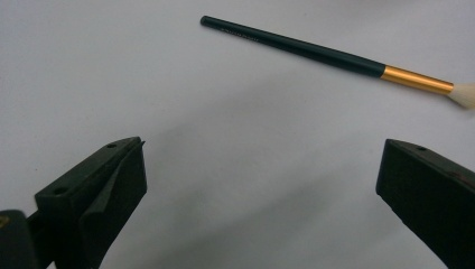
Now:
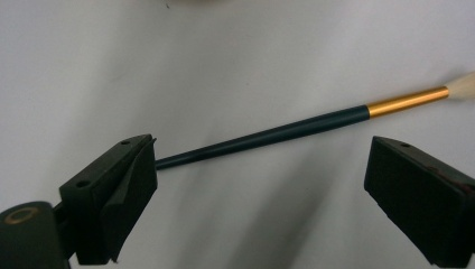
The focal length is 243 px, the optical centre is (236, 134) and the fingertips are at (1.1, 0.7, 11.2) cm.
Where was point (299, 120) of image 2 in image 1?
[322, 46]
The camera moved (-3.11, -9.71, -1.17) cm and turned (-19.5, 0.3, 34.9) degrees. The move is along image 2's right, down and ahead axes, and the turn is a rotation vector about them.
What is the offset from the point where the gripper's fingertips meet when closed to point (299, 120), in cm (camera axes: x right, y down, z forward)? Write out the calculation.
Match in image 1: (322, 46)
Lens distortion: small
With the camera's turn undone = (322, 46) rotated by (19.5, -0.3, -34.9) degrees = (231, -106)
Shift in y = -106 - 120 = -226 px
Pixels from centre = -106 - 134 = -240 px
Depth = (focal length · move down - pixels from centre · move ahead) / shift = (243 · (-9.71) - (-240) · (-1.17)) / (-226) = (-2359.53 - 280.8) / (-226) = -2640.33 / (-226) = 11.7 cm
Right of the camera = (x - centre x) · depth / focal length = (299 - 236) · 11.7 / 243 = 3.0 cm
Down from the camera = (y - centre y) · depth / focal length = (120 - 134) · 11.7 / 243 = -0.7 cm
From the fingertips = (right, down, depth) - fingertips = (3.0, -0.7, 11.7) - (1.1, 0.7, 11.2) = (1.9, -1.4, 0.5) cm
Between the fingers? maybe
